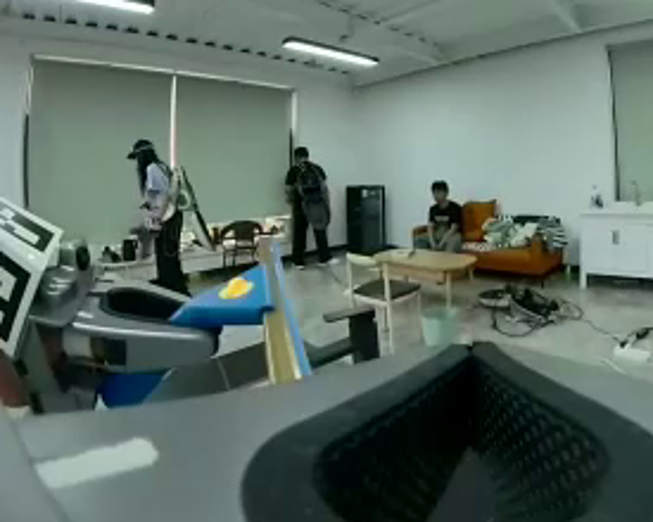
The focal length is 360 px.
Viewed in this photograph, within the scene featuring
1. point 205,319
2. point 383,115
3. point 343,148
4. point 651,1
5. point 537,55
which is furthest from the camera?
point 343,148

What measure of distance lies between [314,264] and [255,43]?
3.123 metres

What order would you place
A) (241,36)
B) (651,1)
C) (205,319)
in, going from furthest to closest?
(241,36) → (651,1) → (205,319)

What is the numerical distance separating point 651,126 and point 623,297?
6.196 ft

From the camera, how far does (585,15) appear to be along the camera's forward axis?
2445 mm

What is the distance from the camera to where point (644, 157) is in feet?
8.583

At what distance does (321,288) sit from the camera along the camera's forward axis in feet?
14.086

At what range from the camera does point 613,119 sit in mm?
2762

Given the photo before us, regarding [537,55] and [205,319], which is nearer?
[205,319]

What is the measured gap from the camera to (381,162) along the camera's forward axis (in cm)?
562.8

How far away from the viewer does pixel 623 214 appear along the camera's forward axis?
248.3 centimetres

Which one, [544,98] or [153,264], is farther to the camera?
[153,264]

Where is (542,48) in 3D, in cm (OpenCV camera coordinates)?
(238.0, -246.5, 314.8)

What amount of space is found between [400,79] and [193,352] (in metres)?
5.606

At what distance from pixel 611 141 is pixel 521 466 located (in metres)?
4.176

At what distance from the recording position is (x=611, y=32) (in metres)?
2.459

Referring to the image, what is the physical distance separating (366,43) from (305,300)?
10.396 ft

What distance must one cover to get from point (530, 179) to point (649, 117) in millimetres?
1582

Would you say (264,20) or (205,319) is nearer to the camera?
(205,319)

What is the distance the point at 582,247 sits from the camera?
2888 millimetres

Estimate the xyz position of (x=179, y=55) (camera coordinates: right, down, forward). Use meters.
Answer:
(-2.137, -2.550, 4.505)

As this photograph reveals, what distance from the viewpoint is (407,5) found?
2.978 meters

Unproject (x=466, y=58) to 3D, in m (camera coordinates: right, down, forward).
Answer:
(1.606, -2.518, 3.754)
